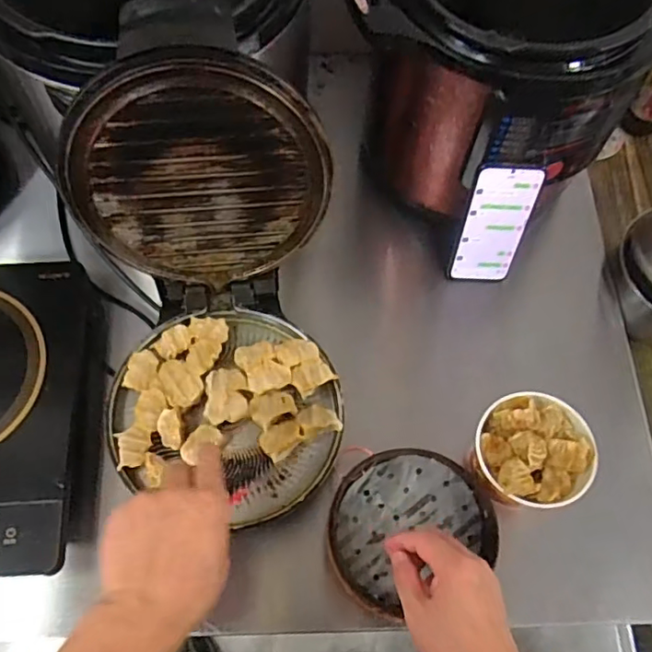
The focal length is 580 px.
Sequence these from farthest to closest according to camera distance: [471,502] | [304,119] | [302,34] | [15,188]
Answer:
[15,188] > [302,34] > [471,502] > [304,119]

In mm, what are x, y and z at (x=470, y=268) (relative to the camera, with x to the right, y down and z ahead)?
(179, -69, 746)

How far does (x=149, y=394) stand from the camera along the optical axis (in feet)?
1.98

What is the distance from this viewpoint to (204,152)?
1.771 feet

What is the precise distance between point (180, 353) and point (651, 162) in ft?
2.63

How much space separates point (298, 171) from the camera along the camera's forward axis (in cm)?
56.1

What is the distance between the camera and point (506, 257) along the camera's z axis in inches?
28.83

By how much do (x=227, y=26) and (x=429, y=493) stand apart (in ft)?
1.54

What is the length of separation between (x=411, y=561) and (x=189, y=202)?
39.1 cm

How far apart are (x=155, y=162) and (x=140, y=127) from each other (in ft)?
0.11

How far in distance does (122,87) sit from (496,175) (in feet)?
1.27

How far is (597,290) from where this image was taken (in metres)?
0.82

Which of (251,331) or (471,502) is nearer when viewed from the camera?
(471,502)

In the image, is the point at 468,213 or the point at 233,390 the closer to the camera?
the point at 233,390

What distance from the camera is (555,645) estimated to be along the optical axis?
4.097 feet

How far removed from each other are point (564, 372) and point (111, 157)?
55.2 cm

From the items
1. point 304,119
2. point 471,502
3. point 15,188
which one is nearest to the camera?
point 304,119

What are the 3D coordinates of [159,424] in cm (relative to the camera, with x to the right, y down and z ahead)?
(-17.4, 10.4, 59.3)

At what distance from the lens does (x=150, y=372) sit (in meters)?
0.63

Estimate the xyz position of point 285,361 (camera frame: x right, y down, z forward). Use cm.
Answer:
(-4.5, 4.1, 63.3)

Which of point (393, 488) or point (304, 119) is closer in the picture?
point (304, 119)

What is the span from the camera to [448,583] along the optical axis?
17.37 inches

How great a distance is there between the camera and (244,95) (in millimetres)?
500
